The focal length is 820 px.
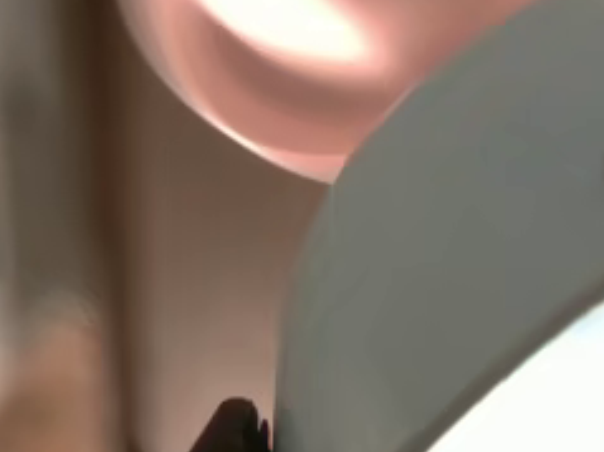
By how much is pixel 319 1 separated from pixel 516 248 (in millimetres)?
190

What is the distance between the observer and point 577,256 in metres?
0.062

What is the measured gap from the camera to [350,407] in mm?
72

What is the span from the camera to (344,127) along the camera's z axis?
0.241 m

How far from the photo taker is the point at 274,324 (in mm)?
282

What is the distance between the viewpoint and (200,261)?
27.7 cm

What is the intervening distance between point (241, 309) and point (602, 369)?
0.528ft

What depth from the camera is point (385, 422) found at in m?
0.065

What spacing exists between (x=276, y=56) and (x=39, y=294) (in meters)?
0.098

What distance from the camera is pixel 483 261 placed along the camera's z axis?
0.069 meters

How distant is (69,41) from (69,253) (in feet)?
0.206

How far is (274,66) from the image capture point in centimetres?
24.6

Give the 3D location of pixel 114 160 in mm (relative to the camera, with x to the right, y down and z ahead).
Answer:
(-61, -22, 263)

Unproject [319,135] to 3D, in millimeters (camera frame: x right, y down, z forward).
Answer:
(5, -26, 236)

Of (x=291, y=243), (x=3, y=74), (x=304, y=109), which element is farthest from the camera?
(x=291, y=243)

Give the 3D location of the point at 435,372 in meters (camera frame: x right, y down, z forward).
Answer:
(0.010, 0.011, 0.065)

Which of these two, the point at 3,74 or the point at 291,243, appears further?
the point at 291,243

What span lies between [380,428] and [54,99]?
18.2 centimetres

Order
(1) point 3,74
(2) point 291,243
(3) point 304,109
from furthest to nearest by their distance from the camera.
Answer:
(2) point 291,243 > (3) point 304,109 > (1) point 3,74

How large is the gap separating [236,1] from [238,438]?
182mm

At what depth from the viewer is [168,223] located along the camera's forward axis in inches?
10.78
